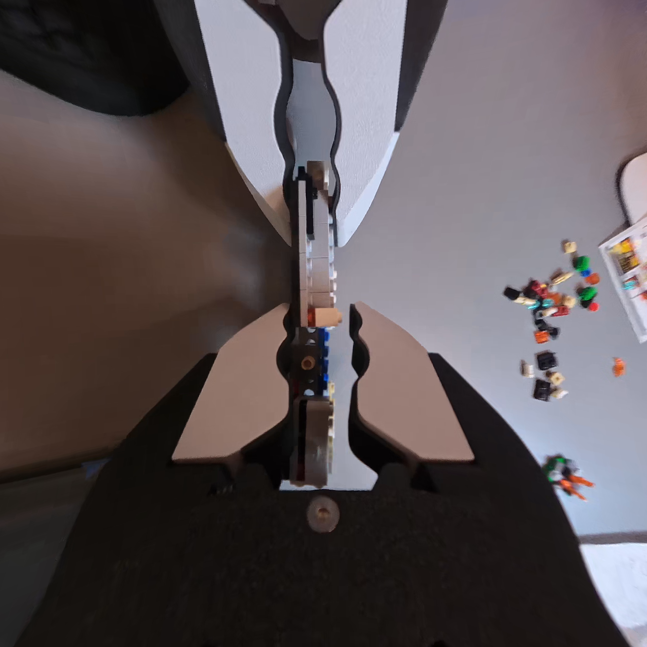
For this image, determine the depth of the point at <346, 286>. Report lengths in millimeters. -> 188 mm
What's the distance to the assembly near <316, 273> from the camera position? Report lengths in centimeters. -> 12.4 cm
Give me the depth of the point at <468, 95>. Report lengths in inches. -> 8.4 in
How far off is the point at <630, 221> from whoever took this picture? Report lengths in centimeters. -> 24.9 cm
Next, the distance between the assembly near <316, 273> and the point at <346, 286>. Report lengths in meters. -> 0.067 m
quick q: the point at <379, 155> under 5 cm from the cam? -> no
